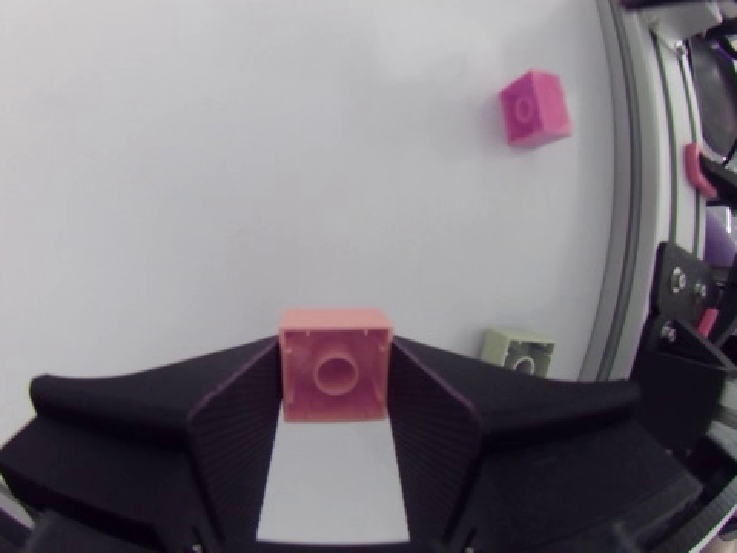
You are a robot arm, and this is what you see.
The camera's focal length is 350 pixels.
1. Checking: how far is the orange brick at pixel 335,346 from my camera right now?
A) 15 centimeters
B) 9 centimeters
B
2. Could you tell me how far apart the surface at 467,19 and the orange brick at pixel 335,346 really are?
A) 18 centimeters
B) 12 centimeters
A
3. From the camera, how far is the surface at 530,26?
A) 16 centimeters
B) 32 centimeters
A
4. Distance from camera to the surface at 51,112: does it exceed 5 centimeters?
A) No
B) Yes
B
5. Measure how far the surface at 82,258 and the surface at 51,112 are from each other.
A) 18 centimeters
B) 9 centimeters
B
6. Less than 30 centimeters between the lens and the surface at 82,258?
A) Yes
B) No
A
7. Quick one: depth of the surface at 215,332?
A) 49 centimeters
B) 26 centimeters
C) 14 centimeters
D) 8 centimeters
C
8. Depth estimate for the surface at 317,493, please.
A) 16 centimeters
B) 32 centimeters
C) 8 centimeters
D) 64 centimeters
A
